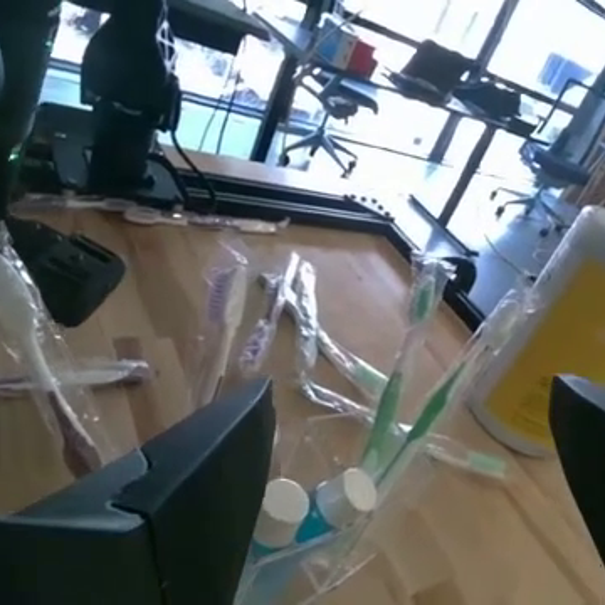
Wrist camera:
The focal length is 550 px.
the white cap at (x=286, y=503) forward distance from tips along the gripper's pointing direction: 10 centimetres.
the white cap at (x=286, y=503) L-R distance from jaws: Left by 5 centimetres.
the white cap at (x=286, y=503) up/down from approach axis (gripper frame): Down by 11 centimetres.
